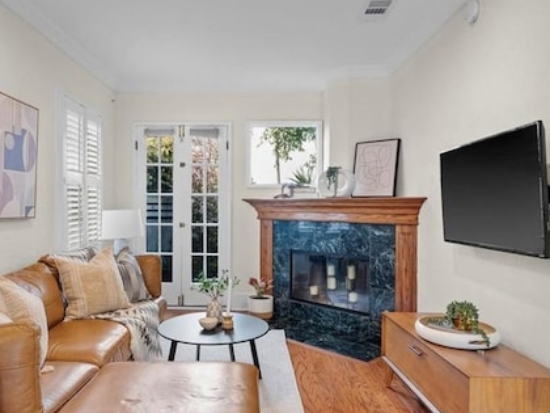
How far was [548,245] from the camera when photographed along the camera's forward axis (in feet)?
6.38

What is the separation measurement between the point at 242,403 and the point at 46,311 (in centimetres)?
159

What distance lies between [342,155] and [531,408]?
9.59ft

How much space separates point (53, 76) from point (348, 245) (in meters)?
2.92

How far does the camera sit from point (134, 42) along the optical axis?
3.56 meters

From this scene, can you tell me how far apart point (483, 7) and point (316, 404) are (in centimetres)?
264

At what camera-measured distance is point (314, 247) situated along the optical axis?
420 centimetres

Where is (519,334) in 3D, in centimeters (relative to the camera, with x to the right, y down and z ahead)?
(125, 66, 228)

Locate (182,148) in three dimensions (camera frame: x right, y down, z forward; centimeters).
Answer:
(-110, -68, 493)

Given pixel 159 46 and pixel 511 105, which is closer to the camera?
pixel 511 105

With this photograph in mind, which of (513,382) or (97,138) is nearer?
(513,382)

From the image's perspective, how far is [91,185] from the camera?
406cm

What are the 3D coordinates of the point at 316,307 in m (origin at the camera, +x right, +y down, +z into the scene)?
(0.39, 0.99, 4.19)

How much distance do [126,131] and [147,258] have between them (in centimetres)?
190

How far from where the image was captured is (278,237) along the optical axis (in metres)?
4.46

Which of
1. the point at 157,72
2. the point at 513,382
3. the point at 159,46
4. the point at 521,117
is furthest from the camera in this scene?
the point at 157,72

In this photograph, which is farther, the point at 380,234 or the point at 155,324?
the point at 380,234

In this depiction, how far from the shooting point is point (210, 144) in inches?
196

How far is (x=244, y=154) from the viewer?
194 inches

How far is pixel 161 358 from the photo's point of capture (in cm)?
324

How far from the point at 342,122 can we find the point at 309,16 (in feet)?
4.83

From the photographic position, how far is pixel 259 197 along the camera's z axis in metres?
4.98

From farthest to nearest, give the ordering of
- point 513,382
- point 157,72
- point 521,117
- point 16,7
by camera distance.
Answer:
point 157,72
point 16,7
point 521,117
point 513,382
